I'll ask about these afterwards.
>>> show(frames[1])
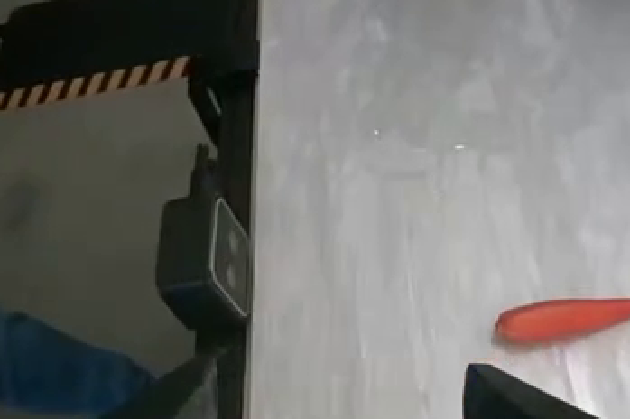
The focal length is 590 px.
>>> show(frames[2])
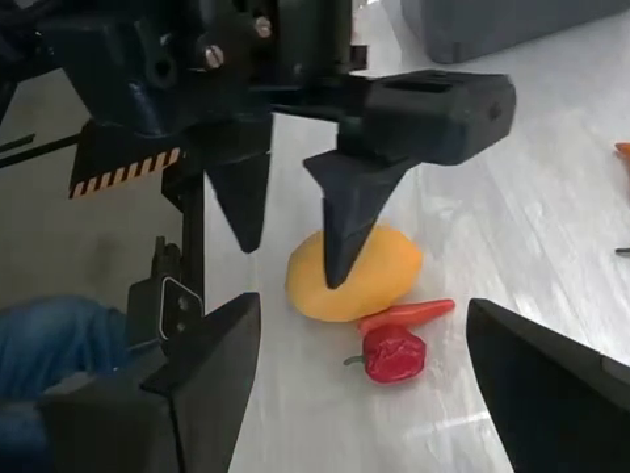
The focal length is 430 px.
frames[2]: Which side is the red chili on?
right

